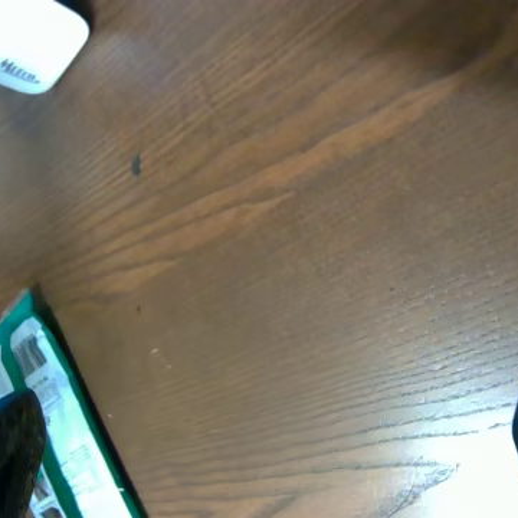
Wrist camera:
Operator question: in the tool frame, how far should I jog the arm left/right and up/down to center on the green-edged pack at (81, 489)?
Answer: Move the gripper 16.4 centimeters left and 27.7 centimeters down.
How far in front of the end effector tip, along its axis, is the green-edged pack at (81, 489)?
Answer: Looks like 20.7 centimeters.
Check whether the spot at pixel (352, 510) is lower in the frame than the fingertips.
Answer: Yes.
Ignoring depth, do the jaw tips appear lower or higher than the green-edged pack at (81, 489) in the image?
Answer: The jaw tips are higher in the image.
